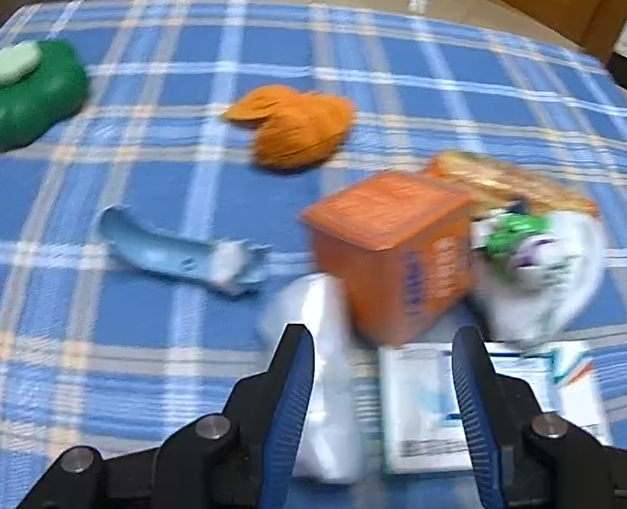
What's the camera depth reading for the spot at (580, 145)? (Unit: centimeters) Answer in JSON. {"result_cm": 28.2}
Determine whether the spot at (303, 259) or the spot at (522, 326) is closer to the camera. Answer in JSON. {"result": "spot at (522, 326)"}
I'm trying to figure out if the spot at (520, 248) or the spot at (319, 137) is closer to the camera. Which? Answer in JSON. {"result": "spot at (520, 248)"}
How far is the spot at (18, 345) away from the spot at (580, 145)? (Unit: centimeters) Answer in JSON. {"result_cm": 35.0}
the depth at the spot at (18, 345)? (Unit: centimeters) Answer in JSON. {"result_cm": 17.1}
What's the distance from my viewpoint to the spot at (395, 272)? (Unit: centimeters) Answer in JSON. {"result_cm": 15.1}
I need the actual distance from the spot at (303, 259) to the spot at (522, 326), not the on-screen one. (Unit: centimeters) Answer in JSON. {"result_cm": 9.8}
